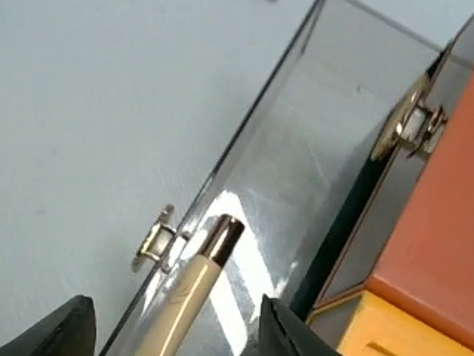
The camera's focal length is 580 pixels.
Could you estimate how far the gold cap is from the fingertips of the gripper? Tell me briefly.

Measured at the fingertips, my distance to the gold cap is 177 millimetres.

